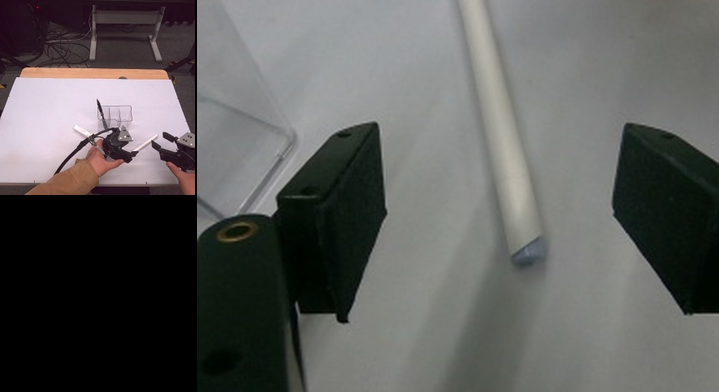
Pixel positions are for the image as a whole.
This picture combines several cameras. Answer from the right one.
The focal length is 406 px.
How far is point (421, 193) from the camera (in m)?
0.153
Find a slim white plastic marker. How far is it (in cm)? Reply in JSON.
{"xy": [499, 114], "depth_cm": 15.7}
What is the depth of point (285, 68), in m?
0.178
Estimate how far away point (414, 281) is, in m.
0.137
